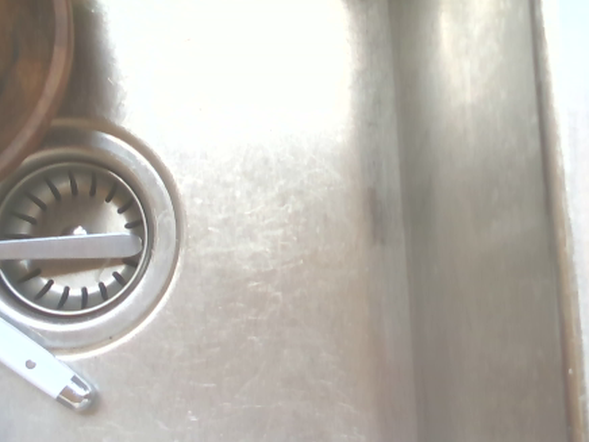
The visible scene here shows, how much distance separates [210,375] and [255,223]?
6.9 centimetres

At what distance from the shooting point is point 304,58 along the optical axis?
0.365m

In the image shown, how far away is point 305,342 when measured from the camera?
36.0 cm

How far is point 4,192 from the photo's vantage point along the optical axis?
0.359m

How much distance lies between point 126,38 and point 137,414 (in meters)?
0.165

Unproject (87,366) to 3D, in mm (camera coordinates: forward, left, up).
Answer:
(355, 90, -63)

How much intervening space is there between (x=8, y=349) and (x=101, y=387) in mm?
42

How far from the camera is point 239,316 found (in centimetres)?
35.9

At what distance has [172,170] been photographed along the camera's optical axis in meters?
0.361

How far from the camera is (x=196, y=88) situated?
362 millimetres

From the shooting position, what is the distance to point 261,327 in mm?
359

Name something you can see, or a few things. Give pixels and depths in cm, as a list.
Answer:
- white-handled utensil (4,341): 34.8 cm
- basin floor (281,160): 36.3 cm
- drain (76,280): 36.0 cm

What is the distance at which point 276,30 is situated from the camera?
0.364m

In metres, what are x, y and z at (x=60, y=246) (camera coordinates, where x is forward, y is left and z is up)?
(0.355, 0.102, -0.011)

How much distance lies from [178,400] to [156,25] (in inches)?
6.53
